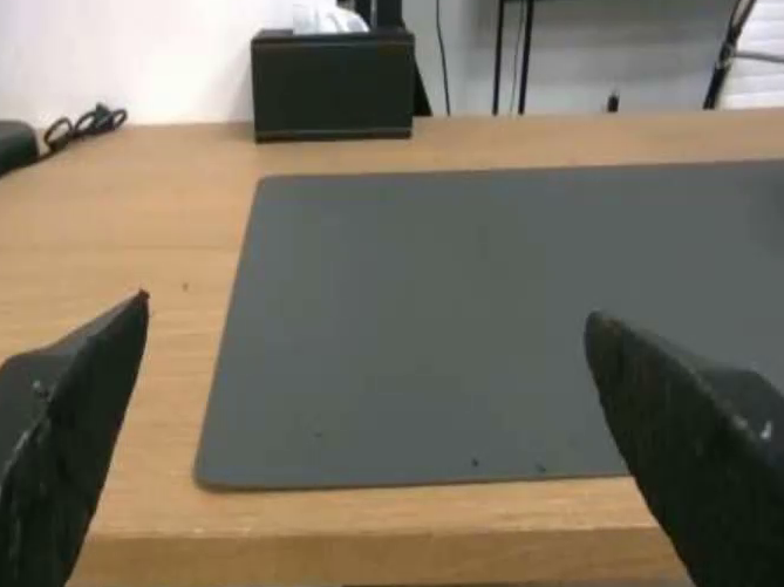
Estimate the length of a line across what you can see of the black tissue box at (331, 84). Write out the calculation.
Real size ≈ 19.8 cm
Edge pixels: (252, 86), (413, 83)
Size in pixels = sqrt((413 - 252)^2 + (86 - 83)^2) = 161 px
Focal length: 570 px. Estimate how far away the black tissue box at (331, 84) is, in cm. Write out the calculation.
Depth = focal length * real size / size in pixels = 570 * 19.8 / 161 = 70.1 cm
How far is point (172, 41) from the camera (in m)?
0.815
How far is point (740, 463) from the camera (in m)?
0.083
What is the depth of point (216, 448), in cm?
27.2
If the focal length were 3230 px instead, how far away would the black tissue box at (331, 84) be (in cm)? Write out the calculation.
Depth = focal length * real size / size in pixels = 3230 * 19.8 / 161 = 397.2 cm
